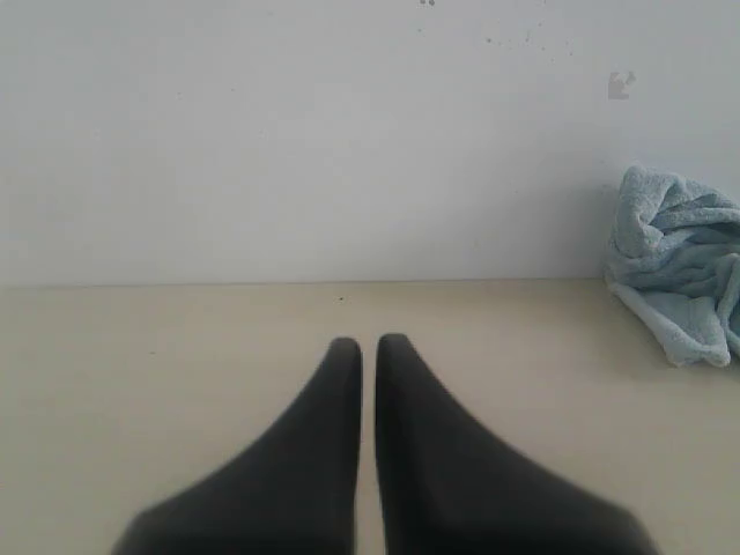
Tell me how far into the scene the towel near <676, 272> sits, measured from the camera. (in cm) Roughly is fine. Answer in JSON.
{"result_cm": 61}
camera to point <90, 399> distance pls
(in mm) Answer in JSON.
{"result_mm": 495}
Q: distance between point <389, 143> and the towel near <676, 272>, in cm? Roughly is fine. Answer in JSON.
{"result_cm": 34}
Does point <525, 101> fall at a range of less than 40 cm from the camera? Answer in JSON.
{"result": false}
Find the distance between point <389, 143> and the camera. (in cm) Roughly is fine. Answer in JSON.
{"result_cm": 66}
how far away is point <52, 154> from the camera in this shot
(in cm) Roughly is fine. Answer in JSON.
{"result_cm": 65}
